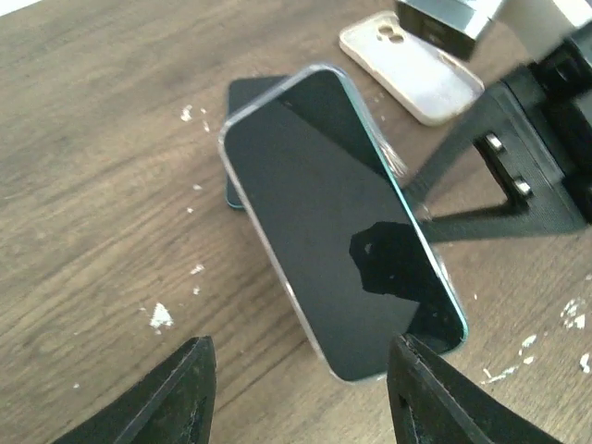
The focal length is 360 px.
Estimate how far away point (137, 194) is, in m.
0.310
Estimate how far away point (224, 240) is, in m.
0.289
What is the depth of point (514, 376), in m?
0.239
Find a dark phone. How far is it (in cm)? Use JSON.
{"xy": [331, 216], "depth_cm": 18.0}
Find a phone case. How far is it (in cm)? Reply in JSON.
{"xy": [430, 82], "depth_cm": 36.1}
